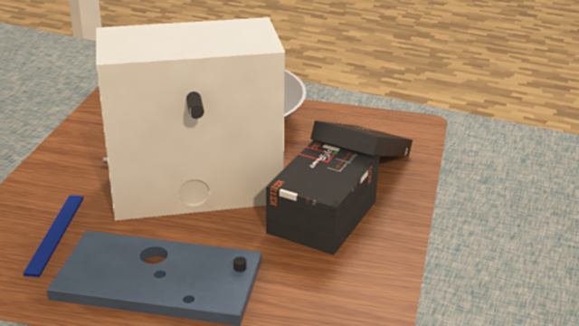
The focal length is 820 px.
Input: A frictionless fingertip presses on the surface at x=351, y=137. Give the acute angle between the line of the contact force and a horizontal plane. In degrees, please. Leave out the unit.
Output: 28
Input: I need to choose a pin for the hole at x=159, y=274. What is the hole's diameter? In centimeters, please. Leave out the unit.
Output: 1.0
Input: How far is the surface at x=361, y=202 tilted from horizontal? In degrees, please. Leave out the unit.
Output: 90
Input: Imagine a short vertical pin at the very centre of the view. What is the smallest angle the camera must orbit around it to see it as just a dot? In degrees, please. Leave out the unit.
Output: 59
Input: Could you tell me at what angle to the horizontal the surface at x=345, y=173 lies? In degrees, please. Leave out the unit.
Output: 0
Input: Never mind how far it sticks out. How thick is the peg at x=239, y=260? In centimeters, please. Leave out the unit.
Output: 1.0
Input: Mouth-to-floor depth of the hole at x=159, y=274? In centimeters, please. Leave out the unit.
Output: 0.5
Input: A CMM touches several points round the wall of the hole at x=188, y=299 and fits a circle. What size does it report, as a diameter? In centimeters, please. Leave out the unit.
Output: 0.9
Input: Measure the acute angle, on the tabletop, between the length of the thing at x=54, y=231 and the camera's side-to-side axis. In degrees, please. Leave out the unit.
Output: 84
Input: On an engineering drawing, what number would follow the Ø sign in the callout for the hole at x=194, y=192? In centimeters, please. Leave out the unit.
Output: 2.8
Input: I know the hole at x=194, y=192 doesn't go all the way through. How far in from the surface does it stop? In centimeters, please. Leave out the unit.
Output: 0.3
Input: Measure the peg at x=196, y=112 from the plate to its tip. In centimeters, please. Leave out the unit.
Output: 2.5
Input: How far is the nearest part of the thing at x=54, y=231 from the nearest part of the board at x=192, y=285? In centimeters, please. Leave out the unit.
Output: 1.9
